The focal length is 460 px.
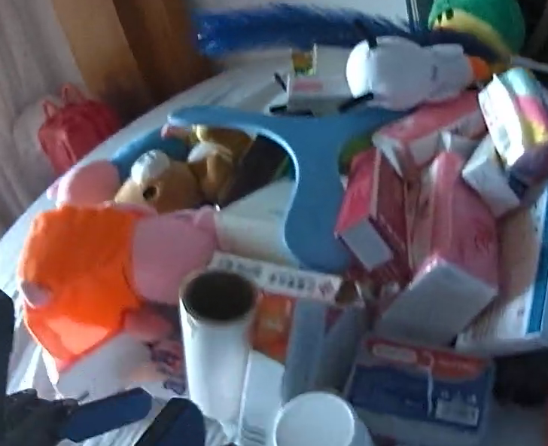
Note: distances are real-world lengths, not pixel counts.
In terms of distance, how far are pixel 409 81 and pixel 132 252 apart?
0.233 m

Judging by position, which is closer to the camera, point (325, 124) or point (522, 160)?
point (522, 160)

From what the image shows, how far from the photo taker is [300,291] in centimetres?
24.5

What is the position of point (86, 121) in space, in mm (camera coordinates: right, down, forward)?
(-434, -230, 977)

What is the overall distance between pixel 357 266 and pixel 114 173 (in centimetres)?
29.6

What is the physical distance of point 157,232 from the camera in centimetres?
30.0

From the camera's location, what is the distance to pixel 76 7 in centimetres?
89.8

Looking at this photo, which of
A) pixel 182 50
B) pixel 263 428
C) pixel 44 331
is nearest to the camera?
pixel 263 428

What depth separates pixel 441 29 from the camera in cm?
37.7

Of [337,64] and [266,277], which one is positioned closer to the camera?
[266,277]

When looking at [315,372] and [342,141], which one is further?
[342,141]

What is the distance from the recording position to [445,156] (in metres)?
0.283

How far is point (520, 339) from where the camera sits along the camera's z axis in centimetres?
19.9

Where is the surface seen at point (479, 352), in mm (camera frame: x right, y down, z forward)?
(110, 70, 226)

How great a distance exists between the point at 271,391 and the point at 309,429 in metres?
0.036

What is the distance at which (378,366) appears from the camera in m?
0.234

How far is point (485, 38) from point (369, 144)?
6.59 inches

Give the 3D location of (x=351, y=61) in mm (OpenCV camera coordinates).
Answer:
(57, -129, 348)

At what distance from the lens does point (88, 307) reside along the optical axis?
29.3cm

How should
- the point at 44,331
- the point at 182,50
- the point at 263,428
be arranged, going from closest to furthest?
the point at 263,428 < the point at 44,331 < the point at 182,50

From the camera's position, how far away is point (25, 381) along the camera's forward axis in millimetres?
377

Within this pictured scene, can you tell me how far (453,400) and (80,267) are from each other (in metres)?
0.243

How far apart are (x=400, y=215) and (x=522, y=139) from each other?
87 millimetres
